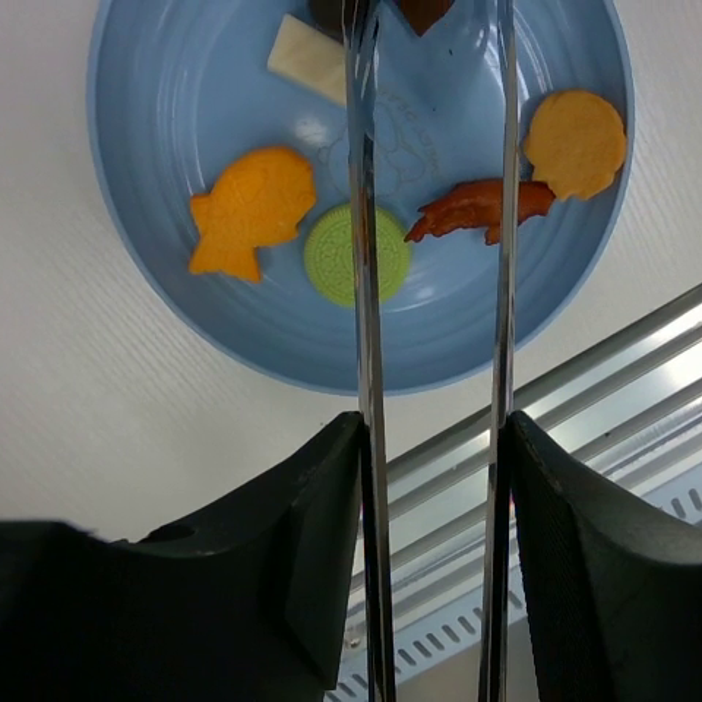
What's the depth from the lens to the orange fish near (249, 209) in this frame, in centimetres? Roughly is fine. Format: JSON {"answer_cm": 22}
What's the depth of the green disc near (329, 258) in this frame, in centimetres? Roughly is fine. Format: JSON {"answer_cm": 24}
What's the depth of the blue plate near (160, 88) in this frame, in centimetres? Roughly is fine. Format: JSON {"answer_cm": 21}
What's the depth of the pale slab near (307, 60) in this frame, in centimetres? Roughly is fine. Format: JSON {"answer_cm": 21}
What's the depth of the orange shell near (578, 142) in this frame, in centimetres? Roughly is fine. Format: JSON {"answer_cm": 22}
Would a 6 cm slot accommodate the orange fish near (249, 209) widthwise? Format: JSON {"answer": true}
